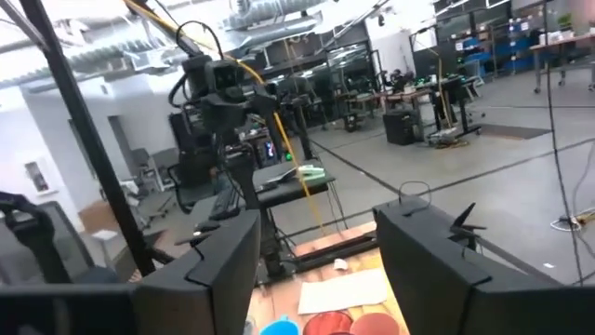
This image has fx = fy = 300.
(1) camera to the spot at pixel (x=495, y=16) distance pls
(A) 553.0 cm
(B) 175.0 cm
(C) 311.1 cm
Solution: A
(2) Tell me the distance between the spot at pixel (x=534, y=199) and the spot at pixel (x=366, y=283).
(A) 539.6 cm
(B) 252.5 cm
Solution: B
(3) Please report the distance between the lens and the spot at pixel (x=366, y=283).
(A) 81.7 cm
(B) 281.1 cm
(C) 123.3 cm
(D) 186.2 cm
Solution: A
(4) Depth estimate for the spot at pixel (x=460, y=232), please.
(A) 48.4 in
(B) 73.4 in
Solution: A
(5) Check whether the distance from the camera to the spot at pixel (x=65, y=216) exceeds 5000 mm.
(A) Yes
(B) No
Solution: B
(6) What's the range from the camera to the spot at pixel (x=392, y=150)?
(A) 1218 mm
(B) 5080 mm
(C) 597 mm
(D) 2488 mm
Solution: B
